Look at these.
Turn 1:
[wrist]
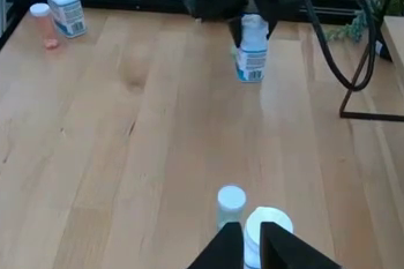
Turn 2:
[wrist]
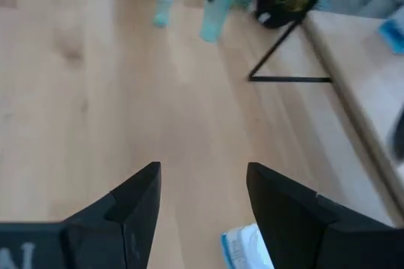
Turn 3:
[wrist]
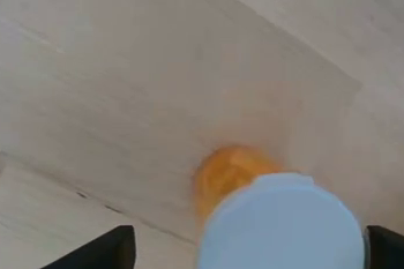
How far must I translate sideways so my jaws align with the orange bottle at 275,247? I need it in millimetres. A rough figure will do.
Estimate: 3 mm to the right.
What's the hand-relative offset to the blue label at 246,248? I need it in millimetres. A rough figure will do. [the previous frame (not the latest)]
The fingertips need to go 57 mm to the right, 137 mm down and 90 mm forward.
